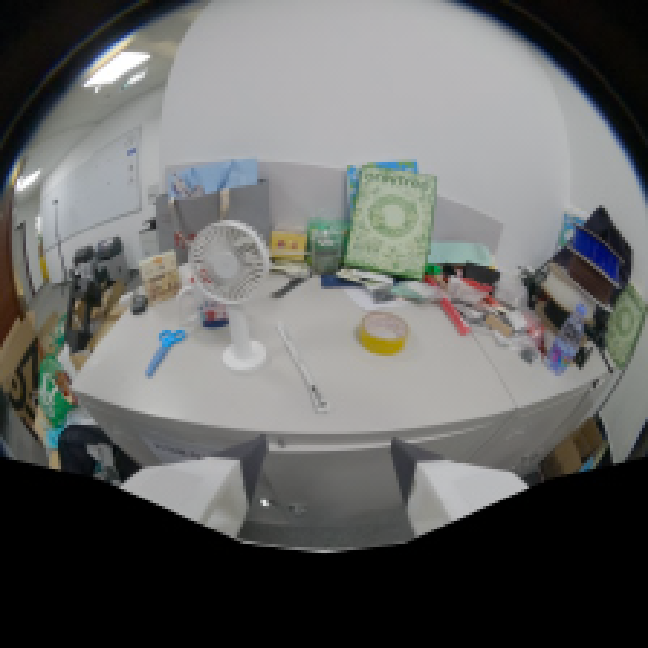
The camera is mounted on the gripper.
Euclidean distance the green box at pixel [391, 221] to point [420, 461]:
60.6 cm.
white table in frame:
Yes.
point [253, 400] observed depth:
32.7 cm.
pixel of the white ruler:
[305, 368]
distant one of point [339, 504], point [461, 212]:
Point [461, 212].
